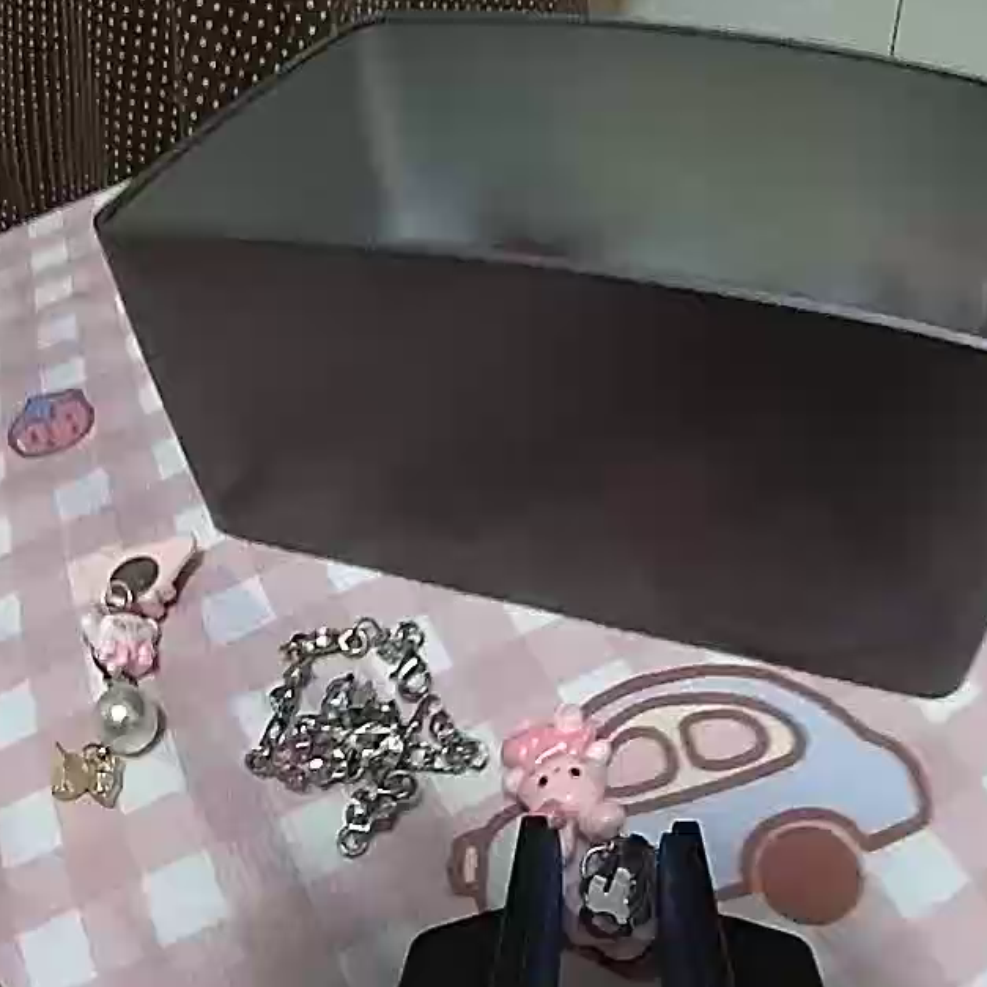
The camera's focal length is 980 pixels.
> If claim one is that the grey metal box @ column 704, row 339 is narrower than the pink bear charm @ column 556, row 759 and claim two is that the grey metal box @ column 704, row 339 is wider than the pink bear charm, which is mistaken, claim one or claim two?
Claim one.
> Where would the grey metal box @ column 704, row 339 land, bottom or top, once the image is given a quarter-turn clockwise?
Bottom.
> With a close-up lens at one fixed working distance, which of the pink bear charm or the grey metal box @ column 704, row 339 would take more scanning to image completely?
The grey metal box.
> In standard image coordinates, is the x value of the grey metal box @ column 704, row 339 greater than half the image width?
Yes.
